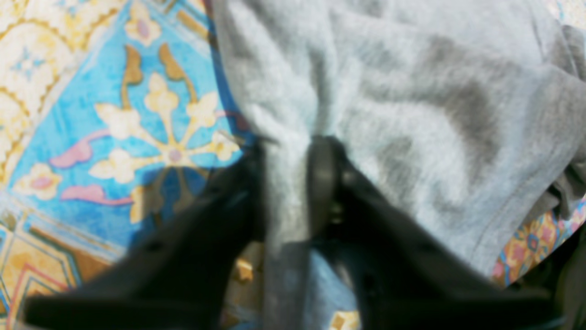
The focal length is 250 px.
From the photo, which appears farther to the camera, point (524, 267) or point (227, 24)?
point (524, 267)

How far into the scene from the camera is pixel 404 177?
12.7 cm

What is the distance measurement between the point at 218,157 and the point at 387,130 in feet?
0.27

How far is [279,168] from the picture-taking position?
0.10m

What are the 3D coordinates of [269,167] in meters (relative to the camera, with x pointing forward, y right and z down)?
(0.099, -0.011, 0.000)

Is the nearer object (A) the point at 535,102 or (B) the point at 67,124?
(B) the point at 67,124

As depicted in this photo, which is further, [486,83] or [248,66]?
[486,83]

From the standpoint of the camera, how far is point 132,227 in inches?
4.05

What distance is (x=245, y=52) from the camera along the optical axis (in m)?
0.10

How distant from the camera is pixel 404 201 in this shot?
0.13 meters

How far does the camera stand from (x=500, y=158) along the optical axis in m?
0.13

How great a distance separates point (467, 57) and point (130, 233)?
18.0 cm

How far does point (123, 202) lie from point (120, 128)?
30 mm

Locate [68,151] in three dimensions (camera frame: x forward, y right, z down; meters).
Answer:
(0.094, -0.088, -0.006)

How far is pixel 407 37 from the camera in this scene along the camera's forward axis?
12.3 centimetres

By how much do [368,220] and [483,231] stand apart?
116mm

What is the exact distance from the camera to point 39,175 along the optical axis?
91 millimetres
